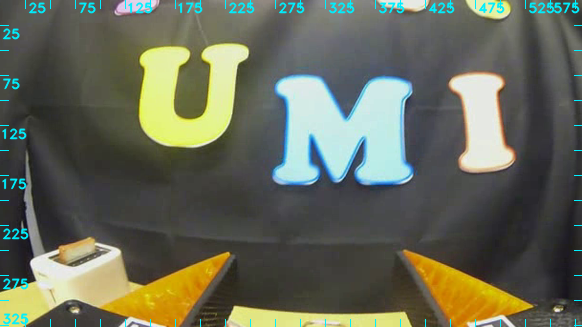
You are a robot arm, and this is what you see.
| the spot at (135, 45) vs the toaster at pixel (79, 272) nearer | The toaster at pixel (79, 272). |
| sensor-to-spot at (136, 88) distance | 804 mm. |
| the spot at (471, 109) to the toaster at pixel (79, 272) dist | 967 mm. |
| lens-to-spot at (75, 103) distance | 833 mm. |
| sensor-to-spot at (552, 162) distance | 630 mm. |
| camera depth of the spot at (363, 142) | 728 mm. |
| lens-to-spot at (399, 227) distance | 709 mm. |
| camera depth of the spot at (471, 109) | 685 mm. |
